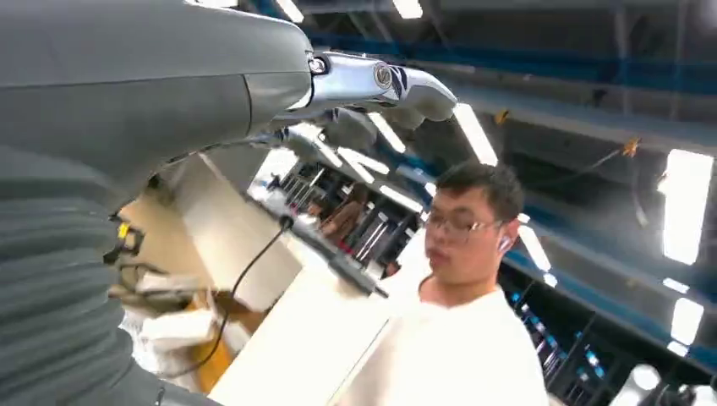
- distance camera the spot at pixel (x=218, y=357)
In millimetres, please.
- 525 millimeters
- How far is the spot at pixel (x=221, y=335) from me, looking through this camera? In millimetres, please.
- 550 millimeters
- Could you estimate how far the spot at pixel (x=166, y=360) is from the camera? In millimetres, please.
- 511 millimeters
